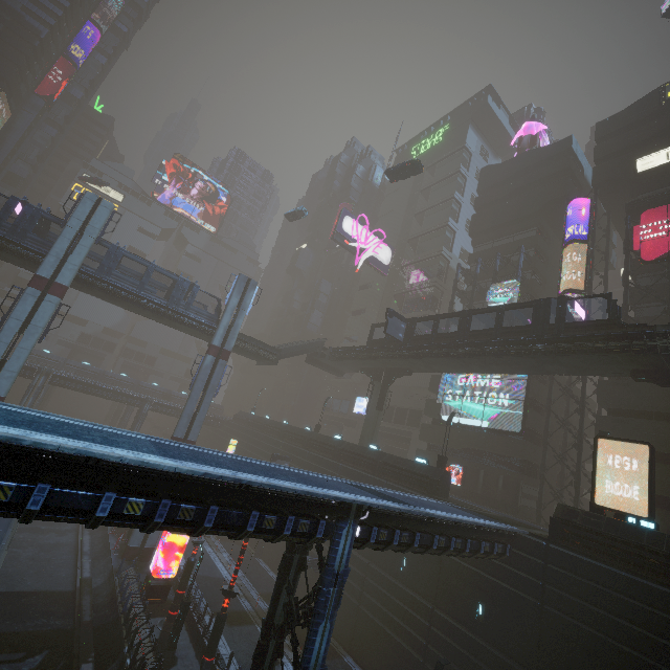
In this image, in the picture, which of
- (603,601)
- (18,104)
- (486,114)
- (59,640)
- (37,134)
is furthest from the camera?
(37,134)

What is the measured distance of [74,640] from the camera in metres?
19.4

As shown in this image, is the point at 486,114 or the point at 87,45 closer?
the point at 486,114

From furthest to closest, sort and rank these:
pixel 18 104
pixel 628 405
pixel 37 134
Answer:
1. pixel 37 134
2. pixel 18 104
3. pixel 628 405

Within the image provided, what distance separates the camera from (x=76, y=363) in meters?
59.3

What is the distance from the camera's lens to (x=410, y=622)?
21.6 metres

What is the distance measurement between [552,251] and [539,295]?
7367 millimetres

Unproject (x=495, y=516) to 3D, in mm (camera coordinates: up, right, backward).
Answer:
(-12369, 10943, -22812)

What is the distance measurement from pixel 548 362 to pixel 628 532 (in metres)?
10.9

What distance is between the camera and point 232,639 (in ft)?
72.5

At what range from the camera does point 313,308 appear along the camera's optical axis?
77250 millimetres

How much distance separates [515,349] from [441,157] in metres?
57.2

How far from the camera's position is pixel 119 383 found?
6253cm

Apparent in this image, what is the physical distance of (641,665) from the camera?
1395 centimetres

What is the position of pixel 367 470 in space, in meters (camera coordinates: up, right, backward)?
(-12.63, 3.07, -31.22)

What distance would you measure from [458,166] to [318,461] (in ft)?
188

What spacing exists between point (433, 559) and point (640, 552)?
1112 centimetres

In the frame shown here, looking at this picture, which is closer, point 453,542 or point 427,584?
point 453,542

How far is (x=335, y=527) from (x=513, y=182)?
48.0m

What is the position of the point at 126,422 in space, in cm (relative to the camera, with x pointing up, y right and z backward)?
(-1647, -3935, -6312)

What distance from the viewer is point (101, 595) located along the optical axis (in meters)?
23.8

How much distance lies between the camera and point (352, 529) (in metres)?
12.5

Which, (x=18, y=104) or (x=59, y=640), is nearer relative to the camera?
(x=59, y=640)
